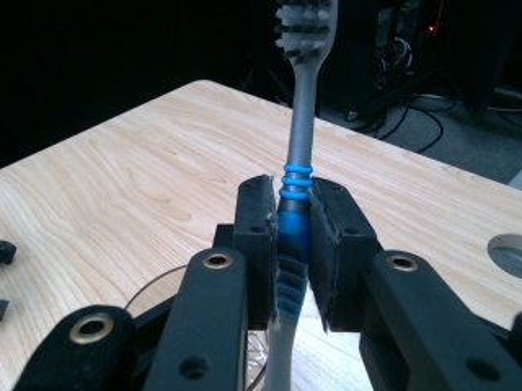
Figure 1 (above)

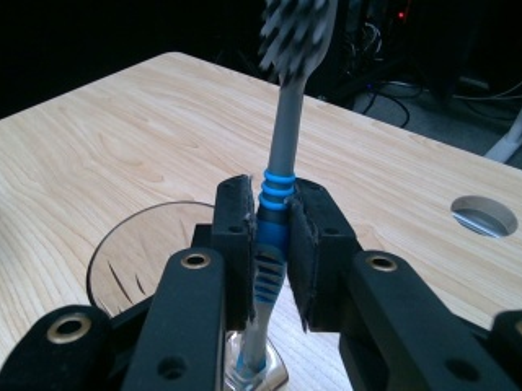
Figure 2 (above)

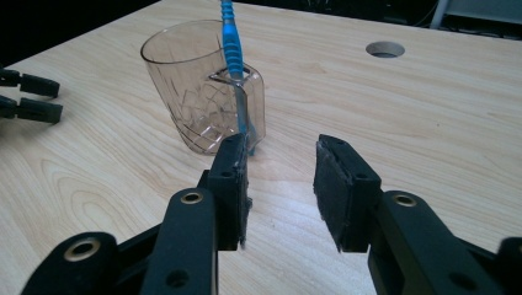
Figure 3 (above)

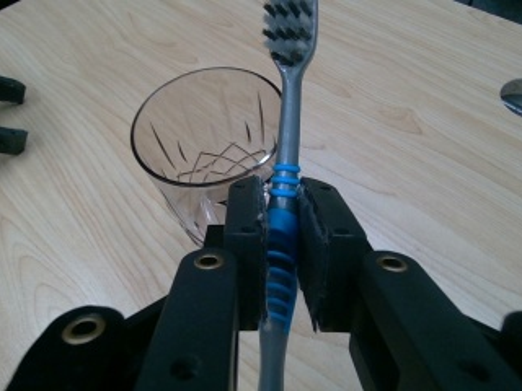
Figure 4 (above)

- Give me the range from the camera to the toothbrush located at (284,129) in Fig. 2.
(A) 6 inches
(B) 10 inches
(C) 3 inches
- C
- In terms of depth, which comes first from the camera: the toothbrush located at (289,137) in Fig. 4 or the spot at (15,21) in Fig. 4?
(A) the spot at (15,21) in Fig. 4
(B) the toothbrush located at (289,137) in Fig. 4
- B
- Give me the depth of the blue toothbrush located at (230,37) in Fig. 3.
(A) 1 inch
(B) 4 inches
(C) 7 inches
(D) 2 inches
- C
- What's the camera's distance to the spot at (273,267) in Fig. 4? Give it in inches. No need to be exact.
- 4 inches
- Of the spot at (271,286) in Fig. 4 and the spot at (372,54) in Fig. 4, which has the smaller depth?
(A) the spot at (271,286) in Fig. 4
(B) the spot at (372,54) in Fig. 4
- A
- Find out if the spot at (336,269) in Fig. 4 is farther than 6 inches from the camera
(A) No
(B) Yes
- A
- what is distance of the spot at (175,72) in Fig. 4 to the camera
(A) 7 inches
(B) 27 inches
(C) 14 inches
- C
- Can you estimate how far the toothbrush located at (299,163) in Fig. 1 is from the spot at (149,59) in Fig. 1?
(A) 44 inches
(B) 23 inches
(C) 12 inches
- A
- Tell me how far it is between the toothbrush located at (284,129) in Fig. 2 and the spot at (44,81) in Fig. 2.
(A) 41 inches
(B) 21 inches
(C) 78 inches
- A
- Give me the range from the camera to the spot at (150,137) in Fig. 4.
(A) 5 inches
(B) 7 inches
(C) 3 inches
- B
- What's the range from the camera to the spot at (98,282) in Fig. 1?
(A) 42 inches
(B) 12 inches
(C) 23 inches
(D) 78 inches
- B
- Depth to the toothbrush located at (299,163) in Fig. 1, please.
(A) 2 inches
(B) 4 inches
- B
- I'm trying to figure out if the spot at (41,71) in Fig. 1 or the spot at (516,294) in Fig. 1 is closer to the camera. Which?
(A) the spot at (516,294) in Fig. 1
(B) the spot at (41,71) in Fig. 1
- A
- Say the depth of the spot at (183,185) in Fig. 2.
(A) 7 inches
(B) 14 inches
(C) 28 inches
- B
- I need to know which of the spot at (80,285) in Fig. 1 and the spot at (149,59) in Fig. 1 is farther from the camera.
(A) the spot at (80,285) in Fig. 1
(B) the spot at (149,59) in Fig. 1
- B
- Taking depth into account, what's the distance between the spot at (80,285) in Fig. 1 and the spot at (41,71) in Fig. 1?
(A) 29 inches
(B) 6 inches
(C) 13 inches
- A
